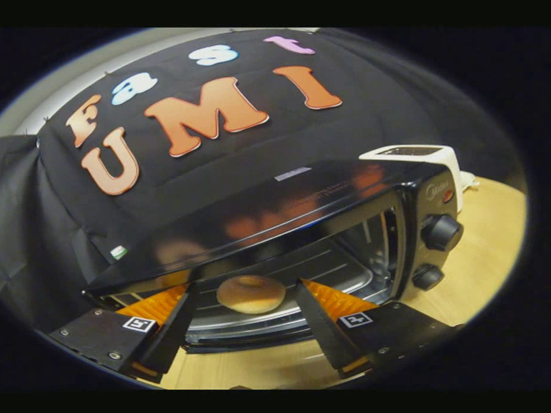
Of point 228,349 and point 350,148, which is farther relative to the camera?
point 350,148

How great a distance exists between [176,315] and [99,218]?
2.825 feet

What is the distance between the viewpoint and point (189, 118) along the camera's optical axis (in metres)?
0.535

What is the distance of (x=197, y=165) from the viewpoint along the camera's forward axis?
59.4cm

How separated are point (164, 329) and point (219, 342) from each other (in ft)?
0.477

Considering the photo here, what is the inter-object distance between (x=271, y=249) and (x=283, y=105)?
0.620 metres

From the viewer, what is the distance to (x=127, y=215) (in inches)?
23.84

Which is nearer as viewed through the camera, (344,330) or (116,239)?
(344,330)

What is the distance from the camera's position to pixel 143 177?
1.879 feet

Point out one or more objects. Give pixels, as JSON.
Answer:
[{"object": "light wooden table", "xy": [488, 256]}, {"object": "toaster oven", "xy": [275, 209]}, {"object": "white slot toaster", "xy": [418, 152]}, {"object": "round bagel", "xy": [251, 294]}, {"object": "wire rack", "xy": [311, 269]}]

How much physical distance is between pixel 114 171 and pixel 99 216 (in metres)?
0.256

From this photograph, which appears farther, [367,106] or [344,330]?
[367,106]

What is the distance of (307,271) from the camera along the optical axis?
0.232m

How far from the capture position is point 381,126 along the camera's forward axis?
0.629m

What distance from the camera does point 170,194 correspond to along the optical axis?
24.02 inches

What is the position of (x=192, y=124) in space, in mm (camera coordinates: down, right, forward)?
(-318, -262, 545)

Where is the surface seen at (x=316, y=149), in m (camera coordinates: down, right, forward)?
(-0.224, 0.147, 0.633)

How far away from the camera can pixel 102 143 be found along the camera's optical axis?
0.491 metres
